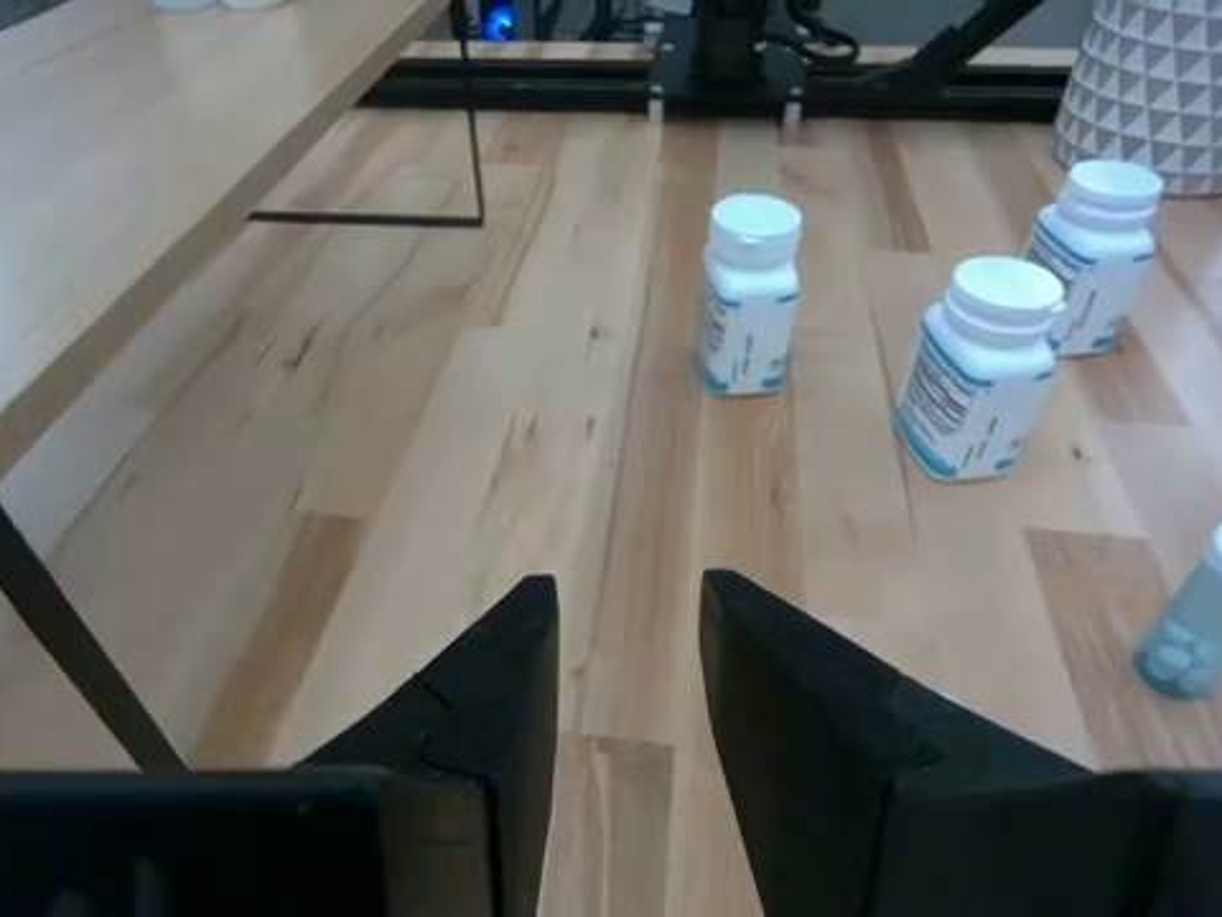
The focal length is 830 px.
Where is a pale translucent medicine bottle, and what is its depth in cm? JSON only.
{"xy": [986, 360], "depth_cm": 31.3}
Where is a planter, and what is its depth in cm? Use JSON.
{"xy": [1195, 67], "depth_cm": 48.7}
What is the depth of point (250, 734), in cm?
27.8
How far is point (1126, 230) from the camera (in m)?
0.371
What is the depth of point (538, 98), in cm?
69.9
